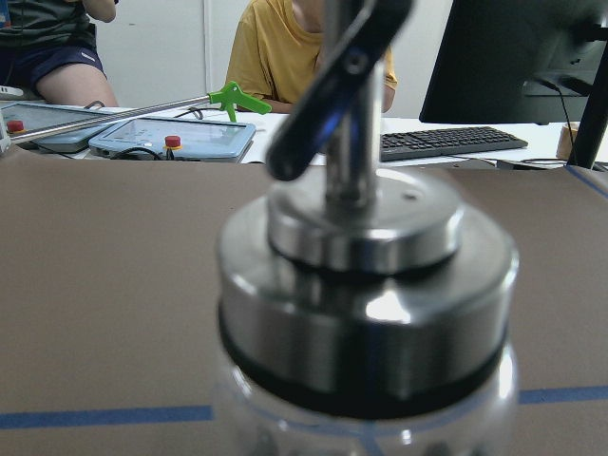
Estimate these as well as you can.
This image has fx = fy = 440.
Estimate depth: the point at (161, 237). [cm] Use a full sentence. The point at (161, 237) lies at roughly 41.1 centimetres from the camera.
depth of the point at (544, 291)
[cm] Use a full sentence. In camera coordinates, the point at (544, 291) has a depth of 37.7 centimetres.
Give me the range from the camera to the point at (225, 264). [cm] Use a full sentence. The point at (225, 264) has a depth from the camera of 21.9 centimetres.
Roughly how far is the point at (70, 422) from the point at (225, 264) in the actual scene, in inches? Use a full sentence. As the crow flies, the point at (70, 422) to the point at (225, 264) is 4.8 inches.
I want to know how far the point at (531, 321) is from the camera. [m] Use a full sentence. From where the picture was taken, the point at (531, 321) is about 0.338 metres away.
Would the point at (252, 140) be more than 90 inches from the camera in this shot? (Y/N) N
